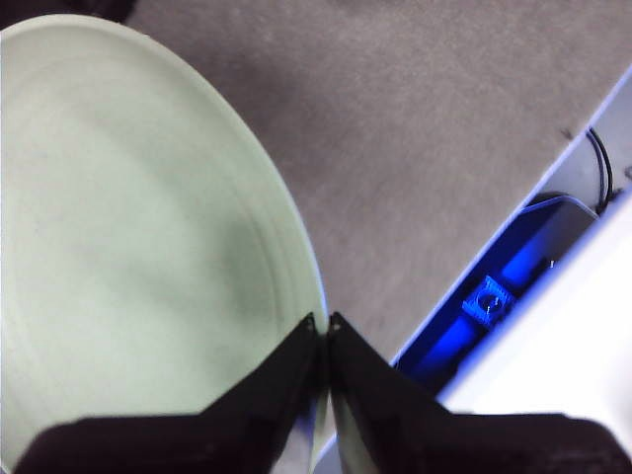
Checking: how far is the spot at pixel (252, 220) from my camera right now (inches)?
5.6 inches
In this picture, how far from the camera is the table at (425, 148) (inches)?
12.7 inches
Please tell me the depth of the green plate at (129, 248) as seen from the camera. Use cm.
16.5 centimeters
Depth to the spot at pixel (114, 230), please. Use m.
0.164 meters
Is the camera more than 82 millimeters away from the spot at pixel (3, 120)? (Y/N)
Y
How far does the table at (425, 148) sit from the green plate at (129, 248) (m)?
0.224 meters
